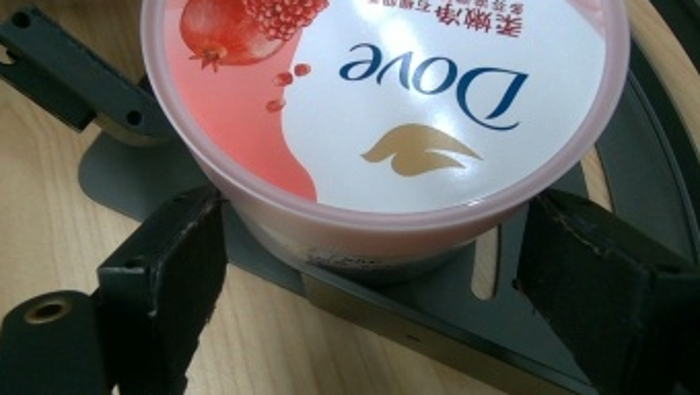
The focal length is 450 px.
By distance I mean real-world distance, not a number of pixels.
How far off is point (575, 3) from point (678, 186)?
4.81 inches

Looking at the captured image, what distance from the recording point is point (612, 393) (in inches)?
2.83

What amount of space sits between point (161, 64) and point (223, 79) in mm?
11

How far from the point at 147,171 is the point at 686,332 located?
0.526ft

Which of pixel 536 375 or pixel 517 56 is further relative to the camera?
pixel 536 375

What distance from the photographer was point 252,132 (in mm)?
69

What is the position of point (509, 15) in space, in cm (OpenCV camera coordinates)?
(2.7, -3.1, 7.7)

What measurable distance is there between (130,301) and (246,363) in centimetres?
8.7

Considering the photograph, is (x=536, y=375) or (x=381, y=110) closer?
(x=381, y=110)

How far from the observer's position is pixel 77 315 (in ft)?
0.20

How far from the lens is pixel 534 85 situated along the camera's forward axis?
0.07 metres

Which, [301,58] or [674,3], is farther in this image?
[674,3]

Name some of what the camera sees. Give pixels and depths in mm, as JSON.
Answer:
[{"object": "jar", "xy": [388, 81], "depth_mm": 72}]

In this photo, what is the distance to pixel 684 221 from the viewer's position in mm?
161

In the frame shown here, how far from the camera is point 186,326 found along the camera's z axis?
0.07 m

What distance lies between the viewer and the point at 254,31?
74 millimetres

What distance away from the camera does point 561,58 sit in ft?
0.24

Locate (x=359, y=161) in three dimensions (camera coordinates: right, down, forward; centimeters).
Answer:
(0.1, -0.5, 6.8)
